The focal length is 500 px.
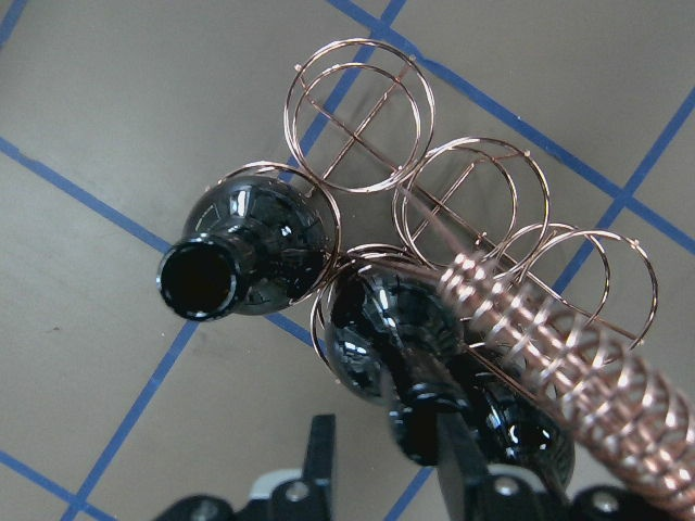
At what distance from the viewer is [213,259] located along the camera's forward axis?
0.504 feet

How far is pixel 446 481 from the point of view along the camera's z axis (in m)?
0.14

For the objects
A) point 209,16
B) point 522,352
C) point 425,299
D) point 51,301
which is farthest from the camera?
point 51,301

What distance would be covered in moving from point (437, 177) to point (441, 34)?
0.11m

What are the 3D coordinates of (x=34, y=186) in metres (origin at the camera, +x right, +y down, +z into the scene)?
(-0.258, -0.057, 0.403)

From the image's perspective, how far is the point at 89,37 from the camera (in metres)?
0.39

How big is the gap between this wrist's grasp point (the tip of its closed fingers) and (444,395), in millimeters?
24

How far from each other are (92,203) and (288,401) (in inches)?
8.99

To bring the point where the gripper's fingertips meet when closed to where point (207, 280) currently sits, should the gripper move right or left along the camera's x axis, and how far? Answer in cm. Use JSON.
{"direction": "left", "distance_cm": 5.6}

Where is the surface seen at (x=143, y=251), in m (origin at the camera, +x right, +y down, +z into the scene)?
(-0.172, -0.005, 0.410)

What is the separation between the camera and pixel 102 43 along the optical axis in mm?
388

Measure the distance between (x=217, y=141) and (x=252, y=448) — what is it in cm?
26.1

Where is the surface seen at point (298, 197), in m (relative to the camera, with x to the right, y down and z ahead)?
(-0.028, -0.030, 0.248)

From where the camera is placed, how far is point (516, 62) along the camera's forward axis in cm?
38.8

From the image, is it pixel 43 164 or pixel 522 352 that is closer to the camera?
pixel 522 352

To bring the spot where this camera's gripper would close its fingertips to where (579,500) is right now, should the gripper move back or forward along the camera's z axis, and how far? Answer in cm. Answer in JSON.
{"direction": "back", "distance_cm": 5.4}

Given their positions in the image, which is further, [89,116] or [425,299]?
[89,116]

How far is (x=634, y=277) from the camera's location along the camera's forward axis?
16.14 inches

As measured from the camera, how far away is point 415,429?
0.16 m

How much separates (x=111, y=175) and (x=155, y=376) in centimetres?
17.0

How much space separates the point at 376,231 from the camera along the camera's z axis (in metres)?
0.41

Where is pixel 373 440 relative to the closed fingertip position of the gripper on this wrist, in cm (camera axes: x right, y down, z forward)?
(0.6, 9.8, 27.2)

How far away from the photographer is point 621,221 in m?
0.40

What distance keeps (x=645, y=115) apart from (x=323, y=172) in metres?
0.26

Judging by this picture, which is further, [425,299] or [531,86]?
[531,86]

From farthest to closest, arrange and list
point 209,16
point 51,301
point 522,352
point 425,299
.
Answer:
1. point 51,301
2. point 209,16
3. point 425,299
4. point 522,352

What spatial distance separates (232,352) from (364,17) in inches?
11.34
